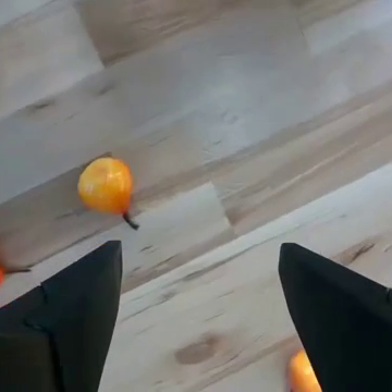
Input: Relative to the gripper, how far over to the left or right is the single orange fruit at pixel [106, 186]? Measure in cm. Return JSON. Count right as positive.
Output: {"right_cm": -4.4}
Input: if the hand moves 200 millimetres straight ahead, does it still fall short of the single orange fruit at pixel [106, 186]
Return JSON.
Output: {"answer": false}
